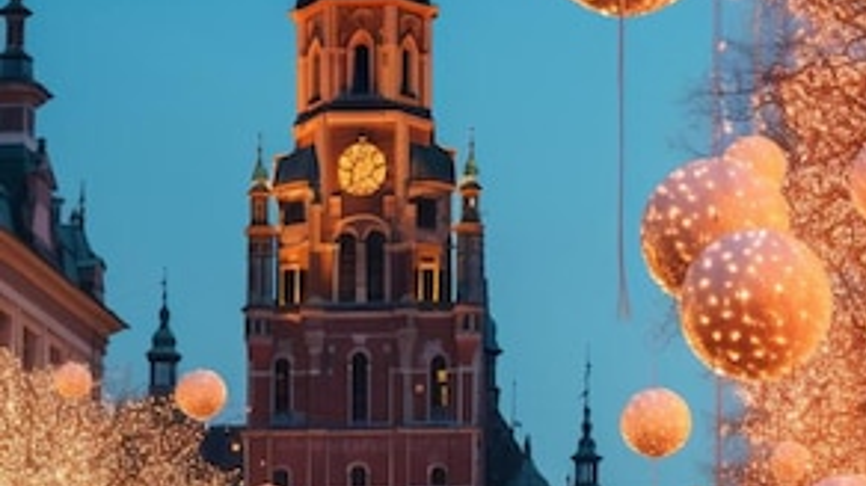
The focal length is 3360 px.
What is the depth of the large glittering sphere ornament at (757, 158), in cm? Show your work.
Opposite edges: (728, 146), (786, 183)
Real size: about 33.5 cm
Size in pixels = sqrt((786 - 728)^2 + (183 - 146)^2) = 69 px
Distance from the camera = focal length * real size / size in pixels = 3360 * 33.5 / 69 = 1631.3 cm
